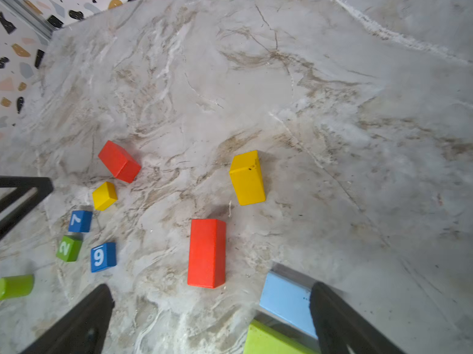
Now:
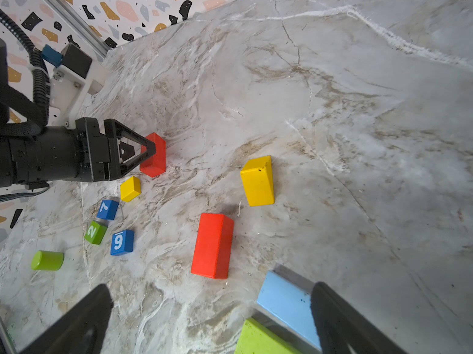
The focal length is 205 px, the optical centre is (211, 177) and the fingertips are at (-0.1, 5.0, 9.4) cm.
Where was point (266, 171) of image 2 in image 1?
[256, 169]
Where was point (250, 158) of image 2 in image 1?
[236, 154]
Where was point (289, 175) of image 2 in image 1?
[278, 170]
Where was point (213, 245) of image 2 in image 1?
[209, 253]
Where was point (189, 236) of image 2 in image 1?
[179, 242]
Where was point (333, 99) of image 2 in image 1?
[316, 88]
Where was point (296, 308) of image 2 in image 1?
[297, 305]
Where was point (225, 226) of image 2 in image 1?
[218, 230]
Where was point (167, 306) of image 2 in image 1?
[163, 319]
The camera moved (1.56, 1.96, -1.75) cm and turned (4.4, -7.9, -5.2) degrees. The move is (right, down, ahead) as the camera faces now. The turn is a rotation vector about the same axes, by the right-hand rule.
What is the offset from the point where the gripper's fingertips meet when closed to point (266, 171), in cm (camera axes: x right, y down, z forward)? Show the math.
Match in image 1: (256, 169)
Lens distortion: small
Without the rotation = (256, 169) rotated by (-4.4, 7.9, 5.2) degrees = (287, 190)
Parallax in x = 287 − 266 = 21 px
Pixels from centre = 287 − 211 = 76 px
Depth = (focal length × move right − pixels from centre × move ahead) ÷ parallax = (205 × 1.56 − 76 × (-1.75)) ÷ 21 = (319.8 − (-133)) ÷ 21 = 452.8 ÷ 21 = 21.6 cm
Right of the camera = (x − centre x) × depth ÷ focal length = (266 − 211) × 21.6 ÷ 205 = 5.8 cm
Down from the camera = (y − centre y) × depth ÷ focal length = (171 − 177) × 21.6 ÷ 205 = -0.6 cm
Offset = (right, down, depth) − fingertips = (5.8, -0.6, 21.6) − (-0.1, 5.0, 9.4) = (5.9, -5.6, 12.2) cm
Is that point where the fingertips would close? no
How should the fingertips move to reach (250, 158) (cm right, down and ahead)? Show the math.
Match in image 1: (236, 154)
Lens distortion: small
Without the rotation = (236, 154) rotated by (-4.4, 7.9, 5.2) degrees = (266, 173)
Parallax in x = 266 − 250 = 16 px
Pixels from centre = 266 − 211 = 55 px
Depth = (focal length × move right − pixels from centre × move ahead) ÷ parallax = (205 × 1.56 − 55 × (-1.75)) ÷ 16 = (319.8 − (-96.25)) ÷ 16 = 416.05 ÷ 16 = 26.0 cm
Right of the camera = (x − centre x) × depth ÷ focal length = (250 − 211) × 26.0 ÷ 205 = 4.9 cm
Down from the camera = (y − centre y) × depth ÷ focal length = (158 − 177) × 26.0 ÷ 205 = -2.4 cm
Offset = (right, down, depth) − fingertips = (4.9, -2.4, 26.0) − (-0.1, 5.0, 9.4) = (5.0, -7.4, 16.6) cm
Is that point where the fingertips would close? no
